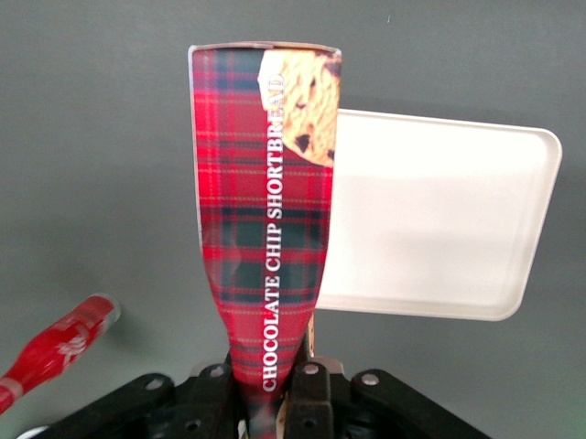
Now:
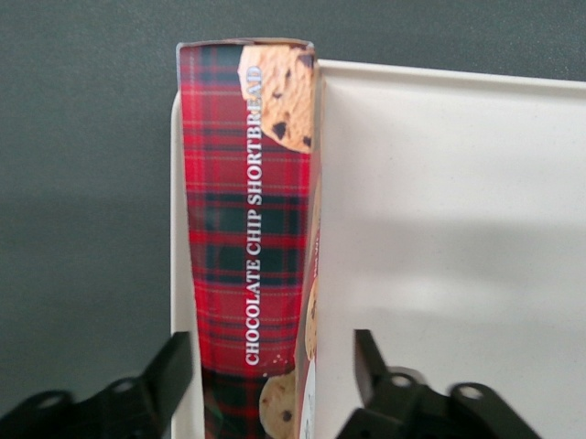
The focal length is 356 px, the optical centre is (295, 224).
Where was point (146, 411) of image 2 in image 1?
on the gripper
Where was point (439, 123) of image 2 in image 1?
[368, 129]
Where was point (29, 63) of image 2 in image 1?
hidden
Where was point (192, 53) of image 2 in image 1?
moved
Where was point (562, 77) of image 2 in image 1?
[414, 112]
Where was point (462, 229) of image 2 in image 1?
[379, 173]
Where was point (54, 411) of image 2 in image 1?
on the gripper
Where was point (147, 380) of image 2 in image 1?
on the gripper
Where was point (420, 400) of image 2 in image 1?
on the gripper
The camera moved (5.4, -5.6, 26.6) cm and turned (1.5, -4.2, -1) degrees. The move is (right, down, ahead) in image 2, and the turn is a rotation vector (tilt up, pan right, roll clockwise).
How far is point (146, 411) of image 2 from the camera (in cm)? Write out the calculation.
Same point in image 1: it moves with the camera, so can't triangulate
Estimated depth: about 9.4 cm
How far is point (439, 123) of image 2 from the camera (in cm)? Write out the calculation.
Same point in image 1: (368, 129)
Lens distortion: small
Without the rotation = (368, 129) rotated by (-1.5, 4.2, 1) degrees = (397, 139)
Disparity in x = 397 - 439 = -42 px
Pixels from centre = 397 - 295 = 102 px
Depth = (focal length * move right - pixels from centre * move ahead) / disparity = (356 * 5.4 - 102 * 26.6) / (-42) = (1922.4 - 2713.2) / (-42) = -790.8 / (-42) = 18.8 cm
